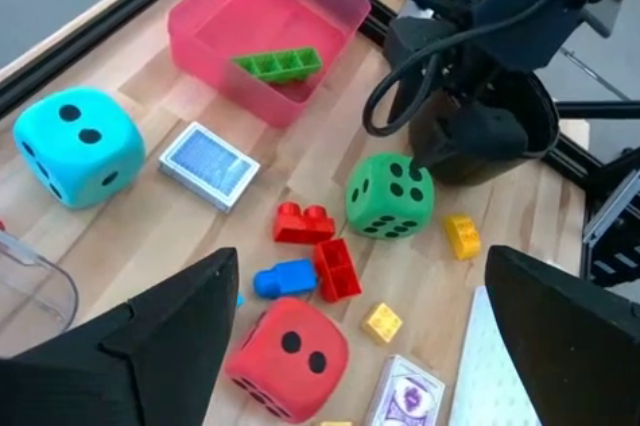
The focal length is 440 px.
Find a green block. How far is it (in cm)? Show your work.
Location: (276, 65)
Edges: (275, 52), (280, 84)
Size in the image = √((280 − 275)² + (84 − 52)²) = 32 px
Physical size ≈ 4.0 cm
Depth = focal length × physical size ÷ size in the image = 440 × 4.0 ÷ 32 = 55.0 cm
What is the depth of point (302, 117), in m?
0.581
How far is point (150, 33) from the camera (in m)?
0.543
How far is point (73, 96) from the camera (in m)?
0.384
